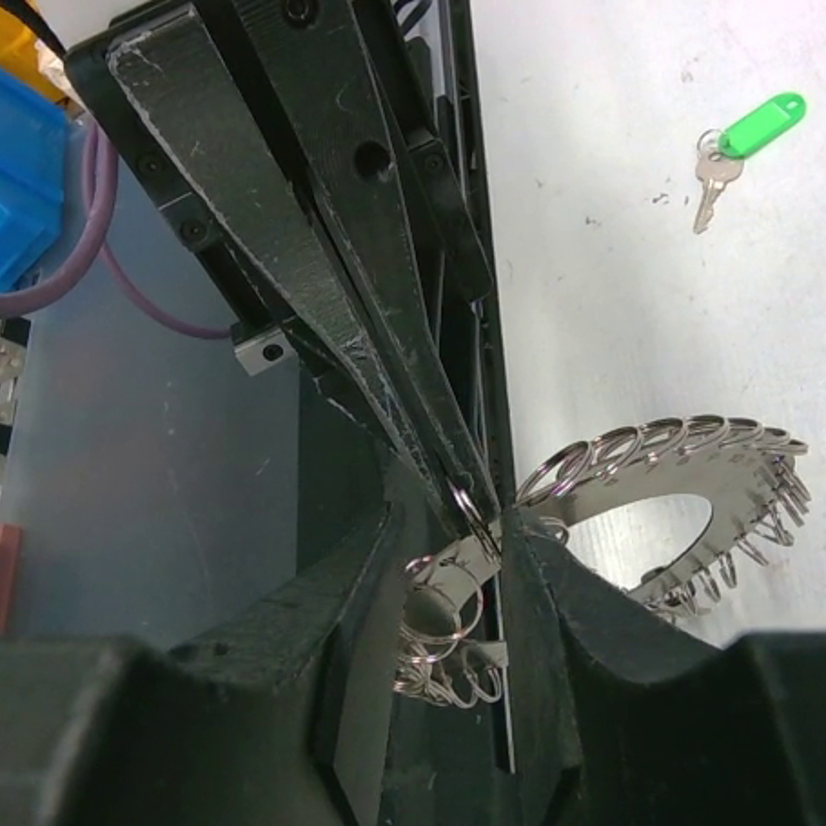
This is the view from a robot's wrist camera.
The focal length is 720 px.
Determine the axial distance between the fingertips and the green key @ (774, 117). Answer in m.
About 0.299 metres.

How far forward, along the gripper's axis, is the small key @ (717, 171) from the tips of the jaws (m)?
About 0.287 metres.

Lateral offset direction of the small key @ (717, 171) relative to the TCP: left or right?
Right.

Relative to where the hand is now, is the green key @ (774, 117) left or right?
Right.

